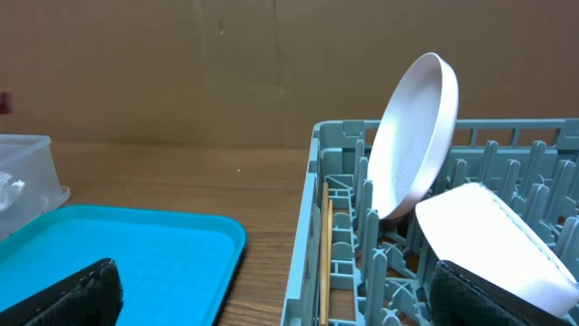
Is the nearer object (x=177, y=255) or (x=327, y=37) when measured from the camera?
(x=177, y=255)

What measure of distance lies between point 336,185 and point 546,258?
0.923ft

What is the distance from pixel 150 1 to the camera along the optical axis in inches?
22.26

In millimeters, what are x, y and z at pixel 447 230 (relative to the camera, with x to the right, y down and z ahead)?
(111, 47, 234)

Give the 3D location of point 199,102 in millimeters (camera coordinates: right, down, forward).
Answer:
(-180, -120, 638)

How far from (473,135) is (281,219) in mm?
284

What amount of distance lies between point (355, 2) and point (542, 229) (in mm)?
392

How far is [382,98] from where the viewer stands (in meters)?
0.570

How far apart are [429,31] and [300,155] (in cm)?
29.2

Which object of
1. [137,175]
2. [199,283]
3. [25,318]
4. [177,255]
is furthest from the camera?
[137,175]

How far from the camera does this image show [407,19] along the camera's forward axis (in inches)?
20.02

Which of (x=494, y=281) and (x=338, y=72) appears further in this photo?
(x=338, y=72)

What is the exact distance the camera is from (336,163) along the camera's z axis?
0.488 metres

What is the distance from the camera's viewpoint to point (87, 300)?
7.7 centimetres

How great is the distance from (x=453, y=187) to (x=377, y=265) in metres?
0.241

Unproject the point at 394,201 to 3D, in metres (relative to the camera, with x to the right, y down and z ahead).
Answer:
(0.112, 0.041, 0.355)

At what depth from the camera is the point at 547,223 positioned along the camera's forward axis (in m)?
0.388

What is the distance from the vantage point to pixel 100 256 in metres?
0.374

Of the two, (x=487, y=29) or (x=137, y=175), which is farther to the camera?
(x=137, y=175)

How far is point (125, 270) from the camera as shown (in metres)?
0.353

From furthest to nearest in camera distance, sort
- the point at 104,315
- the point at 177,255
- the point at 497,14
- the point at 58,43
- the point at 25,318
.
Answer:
the point at 58,43 > the point at 497,14 > the point at 177,255 > the point at 104,315 > the point at 25,318

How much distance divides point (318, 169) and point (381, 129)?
4.30 inches

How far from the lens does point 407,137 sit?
390 mm
